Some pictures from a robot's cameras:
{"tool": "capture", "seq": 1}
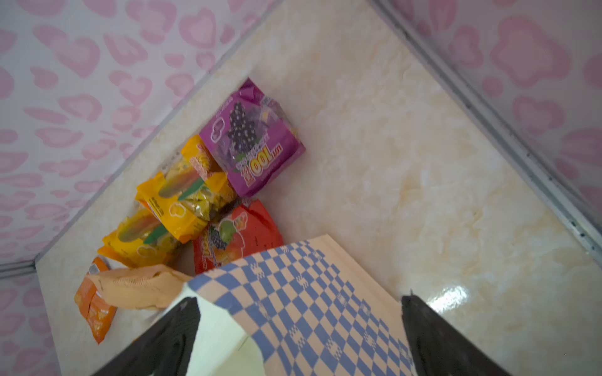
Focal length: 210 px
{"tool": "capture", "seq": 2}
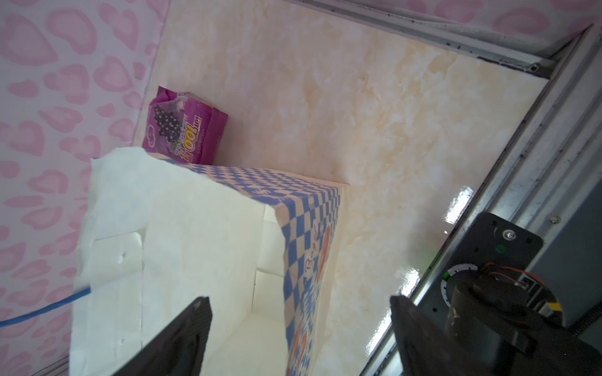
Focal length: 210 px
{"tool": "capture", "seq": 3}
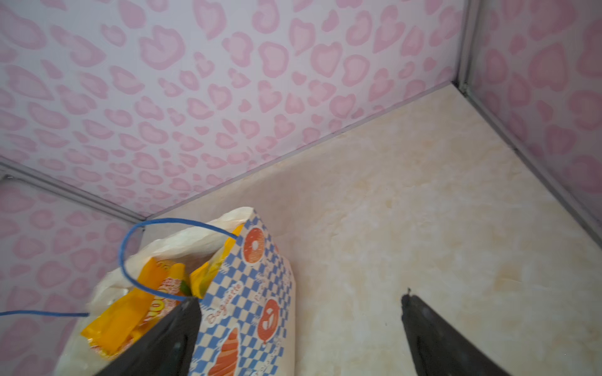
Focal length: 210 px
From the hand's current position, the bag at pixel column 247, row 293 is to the left.
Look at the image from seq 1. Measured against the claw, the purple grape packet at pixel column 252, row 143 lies left.
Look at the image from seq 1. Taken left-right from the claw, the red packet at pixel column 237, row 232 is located 10 cm to the left.
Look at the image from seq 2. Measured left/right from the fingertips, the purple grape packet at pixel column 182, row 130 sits 21 cm to the left.
